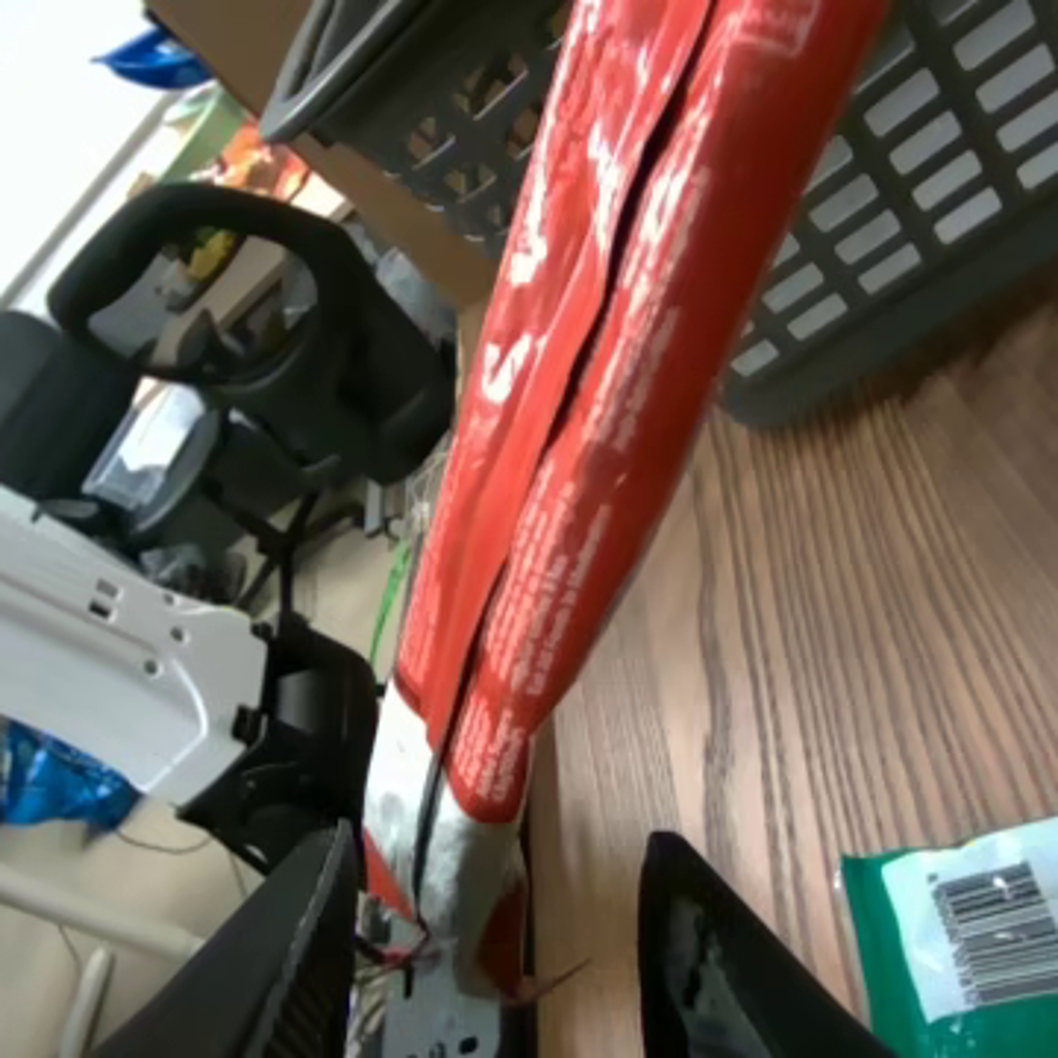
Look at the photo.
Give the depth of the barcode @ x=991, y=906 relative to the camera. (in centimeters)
Approximately 28.7cm

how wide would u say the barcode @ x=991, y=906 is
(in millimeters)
Approximately 28mm

